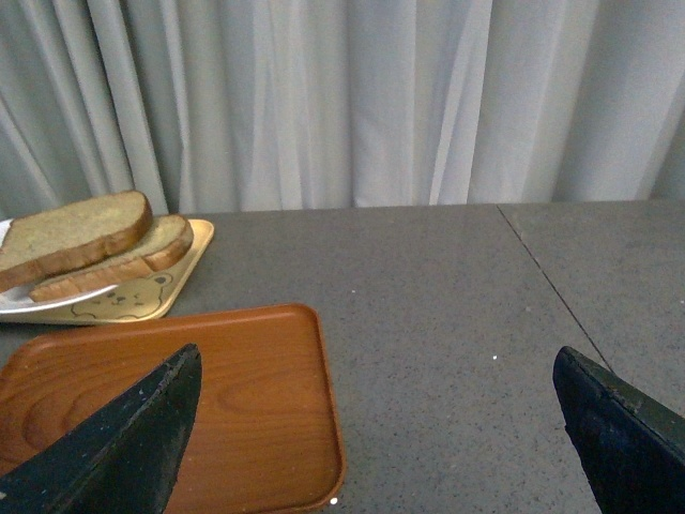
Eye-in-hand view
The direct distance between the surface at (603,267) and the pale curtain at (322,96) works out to 0.443 m.
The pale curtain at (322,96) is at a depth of 0.609 m.
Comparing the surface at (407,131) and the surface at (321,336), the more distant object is the surface at (407,131).
